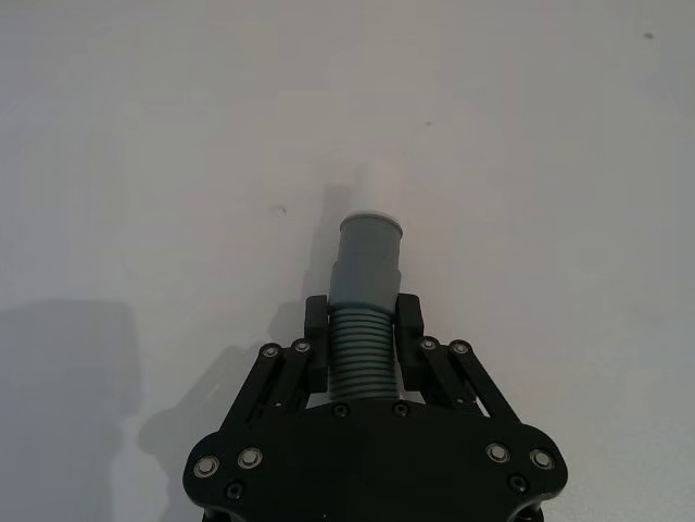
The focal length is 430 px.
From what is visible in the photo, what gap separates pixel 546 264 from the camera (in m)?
0.174

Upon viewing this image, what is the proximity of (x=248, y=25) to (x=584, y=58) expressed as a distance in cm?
18.6

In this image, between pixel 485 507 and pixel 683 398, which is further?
pixel 683 398

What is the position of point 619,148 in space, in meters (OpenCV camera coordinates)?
(0.132, -0.055, 0.205)

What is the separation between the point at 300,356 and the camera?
0.138 m

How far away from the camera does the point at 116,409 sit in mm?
154

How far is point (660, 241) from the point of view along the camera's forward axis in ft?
0.599

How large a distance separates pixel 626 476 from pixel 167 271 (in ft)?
0.606

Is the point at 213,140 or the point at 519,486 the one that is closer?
the point at 519,486

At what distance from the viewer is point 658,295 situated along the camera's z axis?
17.0cm

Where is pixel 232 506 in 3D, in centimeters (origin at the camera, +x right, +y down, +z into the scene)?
(-2.2, 4.8, 8.4)

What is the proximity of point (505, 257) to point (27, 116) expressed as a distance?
0.233 m

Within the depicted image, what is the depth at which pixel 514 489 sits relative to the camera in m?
0.086

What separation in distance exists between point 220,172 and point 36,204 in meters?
0.080

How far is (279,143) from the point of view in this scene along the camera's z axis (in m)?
0.204

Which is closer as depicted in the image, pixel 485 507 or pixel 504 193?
pixel 485 507

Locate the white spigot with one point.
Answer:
(378,182)

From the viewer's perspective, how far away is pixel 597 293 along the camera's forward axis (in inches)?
6.65
